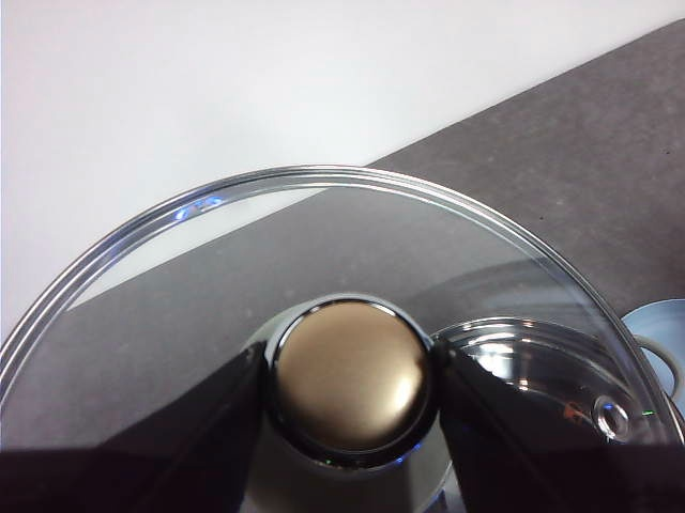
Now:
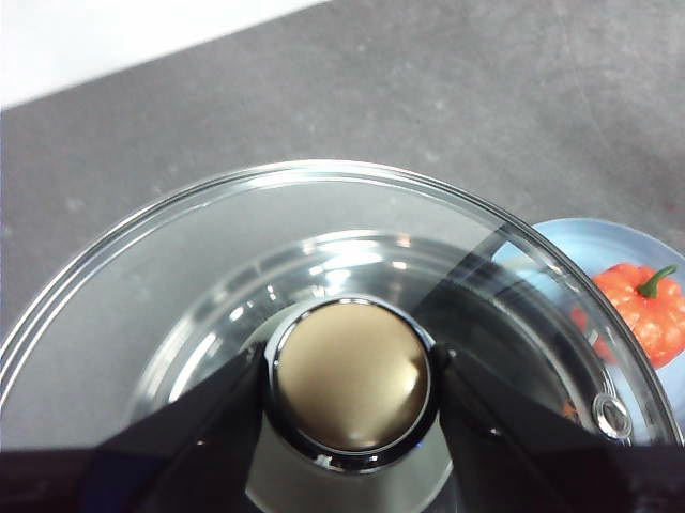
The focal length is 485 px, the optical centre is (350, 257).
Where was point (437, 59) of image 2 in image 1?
[556, 163]
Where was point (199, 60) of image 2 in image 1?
hidden
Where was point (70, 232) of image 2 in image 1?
hidden
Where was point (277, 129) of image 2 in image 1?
[427, 230]
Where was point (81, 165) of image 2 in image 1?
[291, 263]
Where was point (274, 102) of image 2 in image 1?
[423, 208]
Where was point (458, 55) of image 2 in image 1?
[575, 157]
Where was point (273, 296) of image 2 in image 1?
hidden
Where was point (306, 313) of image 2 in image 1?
moved
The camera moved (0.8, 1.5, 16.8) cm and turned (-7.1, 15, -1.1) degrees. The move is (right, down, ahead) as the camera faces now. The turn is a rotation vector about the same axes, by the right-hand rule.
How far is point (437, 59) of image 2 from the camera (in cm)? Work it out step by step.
Match in image 1: (556, 163)
Lens distortion: small
Without the rotation = (556, 163) rotated by (7.1, -15, 1.1) degrees = (424, 110)
Disparity in y = 110 - 59 = 51 px
Pixels from centre = 110 - 257 = -147 px
Depth = (focal length × move down - pixels from centre × move ahead) / disparity = (485 × 1.5 - (-147) × 16.8) / 51 = (727.5 - (-2469.6)) / 51 = 3197.1 / 51 = 62.7 cm
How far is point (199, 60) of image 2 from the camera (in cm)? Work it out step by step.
Match in image 1: hidden, so can't triangulate
Estimated depth ≈ 62.4 cm
